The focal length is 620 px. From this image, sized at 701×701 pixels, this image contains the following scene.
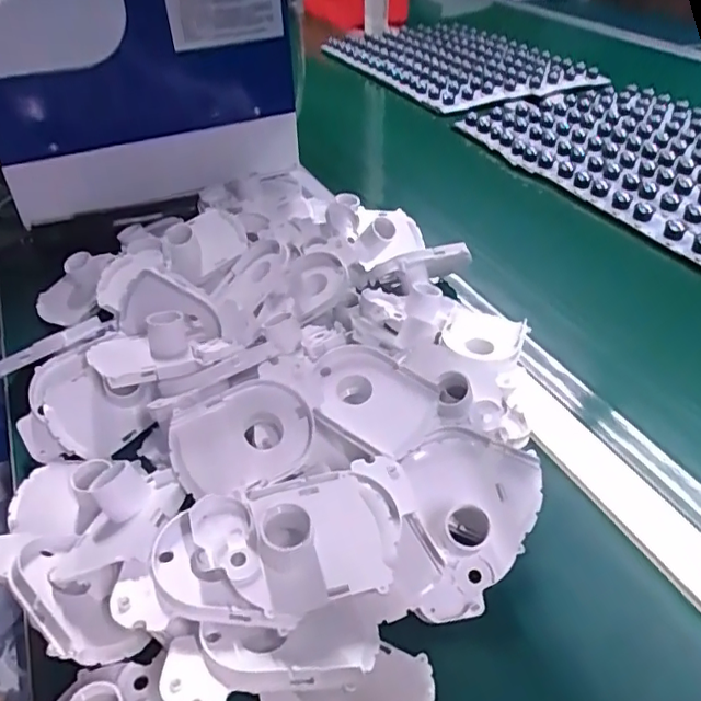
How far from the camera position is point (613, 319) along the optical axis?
0.692 m

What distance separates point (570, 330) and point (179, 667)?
1.877 ft

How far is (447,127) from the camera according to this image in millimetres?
950

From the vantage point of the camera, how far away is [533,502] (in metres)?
0.387

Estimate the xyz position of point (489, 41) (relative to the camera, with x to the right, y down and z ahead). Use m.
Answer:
(0.258, -0.576, 1.154)

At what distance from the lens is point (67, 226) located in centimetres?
64.9

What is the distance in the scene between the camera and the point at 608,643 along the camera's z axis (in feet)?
1.141

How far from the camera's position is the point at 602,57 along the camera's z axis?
3.384ft

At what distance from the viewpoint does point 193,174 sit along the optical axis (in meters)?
0.723

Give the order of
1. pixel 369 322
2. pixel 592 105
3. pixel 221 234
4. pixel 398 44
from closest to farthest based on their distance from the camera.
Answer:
pixel 369 322, pixel 221 234, pixel 592 105, pixel 398 44

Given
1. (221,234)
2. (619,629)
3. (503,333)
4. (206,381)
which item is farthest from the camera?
(221,234)

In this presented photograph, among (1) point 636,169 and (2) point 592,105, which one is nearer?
(1) point 636,169

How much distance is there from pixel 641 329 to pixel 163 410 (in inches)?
20.50

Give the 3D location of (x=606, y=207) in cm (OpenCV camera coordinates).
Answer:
(29.0, -16.2, 70.3)

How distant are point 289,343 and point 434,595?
20.2 centimetres

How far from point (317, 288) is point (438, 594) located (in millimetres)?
285

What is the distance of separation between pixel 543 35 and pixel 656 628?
3.516 ft

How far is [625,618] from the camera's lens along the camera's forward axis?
1.178 feet

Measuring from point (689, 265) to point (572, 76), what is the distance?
0.538m

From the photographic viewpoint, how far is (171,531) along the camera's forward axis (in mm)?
338

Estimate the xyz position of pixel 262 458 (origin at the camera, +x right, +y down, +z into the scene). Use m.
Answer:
(-0.055, 0.067, 0.384)

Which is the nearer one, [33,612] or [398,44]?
[33,612]

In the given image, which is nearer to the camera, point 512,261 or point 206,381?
point 206,381
